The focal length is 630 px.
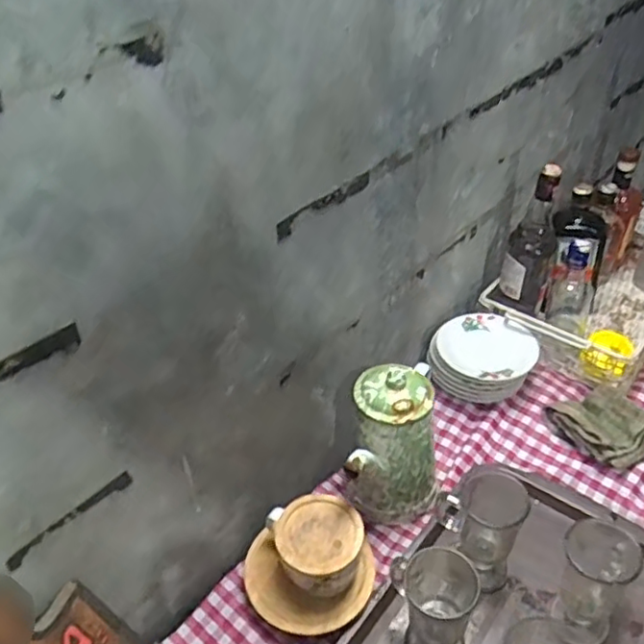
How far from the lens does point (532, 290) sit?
3.398 feet

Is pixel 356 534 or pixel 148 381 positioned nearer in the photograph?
pixel 148 381

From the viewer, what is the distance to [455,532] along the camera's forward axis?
778mm

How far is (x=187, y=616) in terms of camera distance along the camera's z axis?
77.5cm

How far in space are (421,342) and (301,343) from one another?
31.9cm

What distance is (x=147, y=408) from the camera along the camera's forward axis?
0.593m

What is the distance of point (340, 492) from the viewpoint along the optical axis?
2.955 feet

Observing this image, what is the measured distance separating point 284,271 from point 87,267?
0.765 feet

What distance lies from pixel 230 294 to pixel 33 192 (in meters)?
0.227

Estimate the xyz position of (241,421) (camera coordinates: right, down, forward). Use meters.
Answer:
(-0.091, 0.113, 0.714)

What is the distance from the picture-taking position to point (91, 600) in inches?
24.88

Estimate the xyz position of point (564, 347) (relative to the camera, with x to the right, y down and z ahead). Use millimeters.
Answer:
(378, 40, 983)

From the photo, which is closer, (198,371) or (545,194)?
(198,371)

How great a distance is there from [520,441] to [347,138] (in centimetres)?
53.4

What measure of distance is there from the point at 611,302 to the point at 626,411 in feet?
1.075

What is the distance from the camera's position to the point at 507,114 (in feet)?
2.975

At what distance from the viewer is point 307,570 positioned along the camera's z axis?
0.692 metres

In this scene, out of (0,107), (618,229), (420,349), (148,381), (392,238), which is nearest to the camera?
(0,107)

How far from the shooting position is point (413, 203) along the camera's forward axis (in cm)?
81.3

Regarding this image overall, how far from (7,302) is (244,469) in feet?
1.288

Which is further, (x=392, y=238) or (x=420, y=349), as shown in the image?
(x=420, y=349)

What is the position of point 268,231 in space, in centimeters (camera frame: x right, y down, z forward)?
(-5.3, -9.0, 62.3)

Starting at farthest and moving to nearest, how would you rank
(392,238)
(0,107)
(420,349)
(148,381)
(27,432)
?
(420,349) → (392,238) → (148,381) → (27,432) → (0,107)
